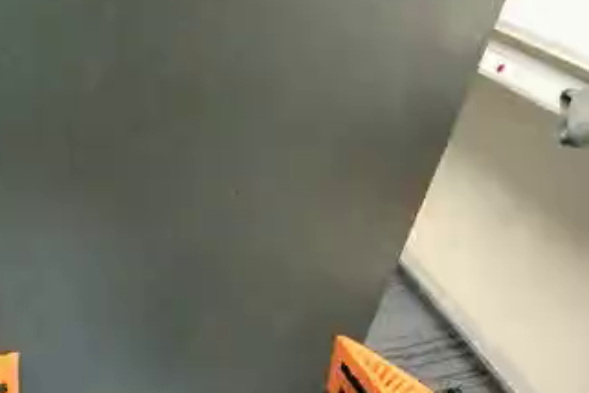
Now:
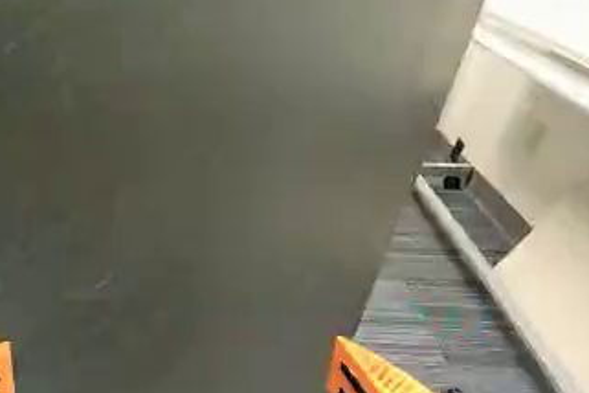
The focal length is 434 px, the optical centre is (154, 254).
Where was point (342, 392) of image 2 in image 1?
on the gripper
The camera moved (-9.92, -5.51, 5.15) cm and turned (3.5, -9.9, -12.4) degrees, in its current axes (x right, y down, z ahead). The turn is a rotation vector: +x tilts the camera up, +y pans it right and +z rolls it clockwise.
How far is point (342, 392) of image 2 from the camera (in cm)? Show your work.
In image 1: it moves with the camera, so can't triangulate
Depth by eye ≈ 15.9 cm
